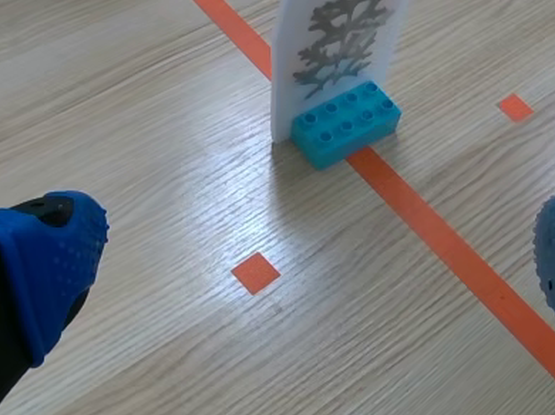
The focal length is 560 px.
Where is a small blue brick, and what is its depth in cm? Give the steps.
Position in the image: (355, 118)
Opposite edges: (300, 147), (391, 101)
Span in pixels = √((391 - 300)² + (147 - 101)²) = 102 px
Actual span ≈ 6.6 cm
Depth = focal length × actual span / span in pixels = 560 × 6.6 / 102 = 36.2 cm
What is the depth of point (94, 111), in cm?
37.4
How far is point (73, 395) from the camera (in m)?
0.28
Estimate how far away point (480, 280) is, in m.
0.32
